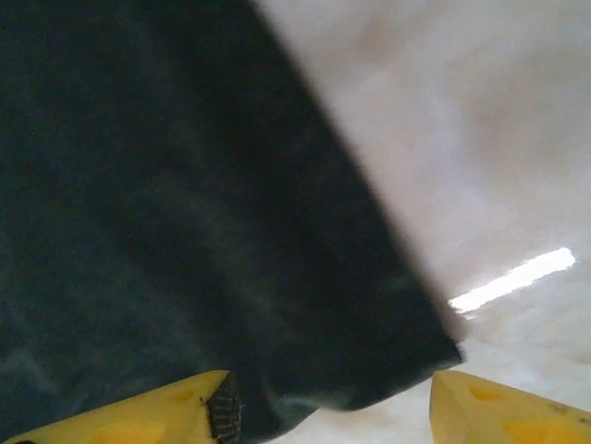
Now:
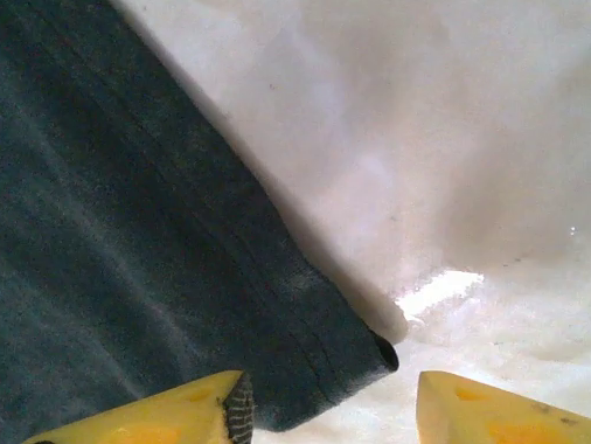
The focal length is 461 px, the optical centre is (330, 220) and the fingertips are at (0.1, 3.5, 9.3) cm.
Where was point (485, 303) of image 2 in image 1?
[540, 313]
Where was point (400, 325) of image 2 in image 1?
[466, 326]
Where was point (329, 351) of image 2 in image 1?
[404, 343]
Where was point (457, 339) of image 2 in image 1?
[513, 341]
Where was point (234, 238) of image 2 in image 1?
[341, 241]
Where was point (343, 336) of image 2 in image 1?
[417, 333]
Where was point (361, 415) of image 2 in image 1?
[415, 404]
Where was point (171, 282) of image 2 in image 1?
[278, 276]
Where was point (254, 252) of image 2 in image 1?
[356, 257]
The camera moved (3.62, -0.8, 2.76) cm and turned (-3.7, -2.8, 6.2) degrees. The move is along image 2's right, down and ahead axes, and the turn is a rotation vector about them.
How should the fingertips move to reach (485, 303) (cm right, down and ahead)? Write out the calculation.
In image 1: (540, 313)
Lens distortion: small
Without the rotation = (540, 313) rotated by (3.7, 2.8, -6.2) degrees = (573, 260)
Parallax in x = 573 - 485 = 88 px
Pixels from centre = 573 - 330 = 243 px
Depth = (focal length * move right - pixels from centre * move ahead) / parallax = (461 * 3.62 - 243 * 2.76) / 88 = (1668.82 - 670.68) / 88 = 998.14 / 88 = 11.3 cm
Right of the camera = (x - centre x) * depth / focal length = (485 - 330) * 11.3 / 461 = 3.8 cm
Down from the camera = (y - centre y) * depth / focal length = (303 - 220) * 11.3 / 461 = 2.0 cm
Offset = (right, down, depth) - fingertips = (3.8, 2.0, 11.3) - (0.1, 3.5, 9.3) = (3.7, -1.5, 2.0) cm
Between the fingers? no
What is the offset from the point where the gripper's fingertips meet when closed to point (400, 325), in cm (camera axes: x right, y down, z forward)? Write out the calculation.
In image 1: (466, 326)
Lens distortion: small
Without the rotation = (466, 326) rotated by (3.7, 2.8, -6.2) degrees = (498, 280)
Parallax in x = 498 - 400 = 98 px
Pixels from centre = 498 - 330 = 168 px
Depth = (focal length * move right - pixels from centre * move ahead) / parallax = (461 * 3.62 - 168 * 2.76) / 98 = (1668.82 - 463.68) / 98 = 1205.14 / 98 = 12.3 cm
Right of the camera = (x - centre x) * depth / focal length = (400 - 330) * 12.3 / 461 = 1.9 cm
Down from the camera = (y - centre y) * depth / focal length = (325 - 220) * 12.3 / 461 = 2.8 cm
Offset = (right, down, depth) - fingertips = (1.9, 2.8, 12.3) - (0.1, 3.5, 9.3) = (1.8, -0.7, 3.0) cm
Between the fingers? no
